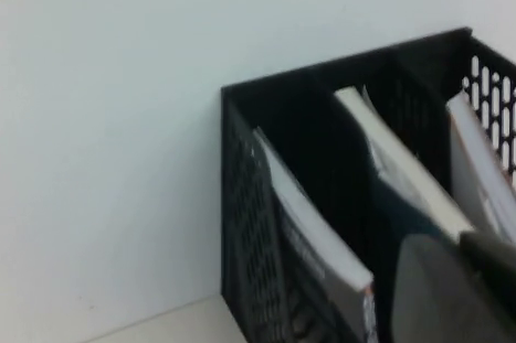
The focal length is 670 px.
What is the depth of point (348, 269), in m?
0.46
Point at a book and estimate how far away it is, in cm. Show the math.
Position in the image: (400, 170)
Opposite edges: (382, 180), (411, 154)
Span in pixels = √((411 − 382)² + (180 − 154)²) = 39 px
True span ≈ 2.9 cm
Depth = focal length × true span / span in pixels = 670 × 2.9 / 39 = 49.8 cm
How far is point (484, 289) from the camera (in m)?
0.09
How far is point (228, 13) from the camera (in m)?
0.55
